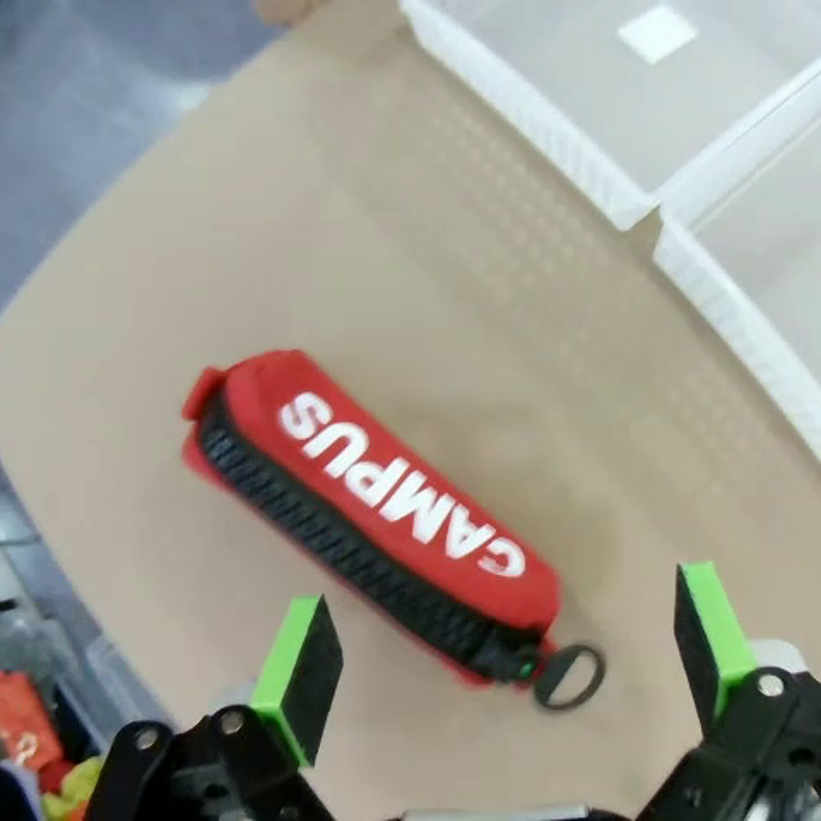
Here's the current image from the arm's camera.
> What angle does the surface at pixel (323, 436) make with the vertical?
around 33 degrees
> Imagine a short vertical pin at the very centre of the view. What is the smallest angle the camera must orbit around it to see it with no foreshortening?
around 81 degrees
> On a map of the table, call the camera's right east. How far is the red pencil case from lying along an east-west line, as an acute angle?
around 41 degrees
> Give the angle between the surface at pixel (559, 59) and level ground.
around 1 degree
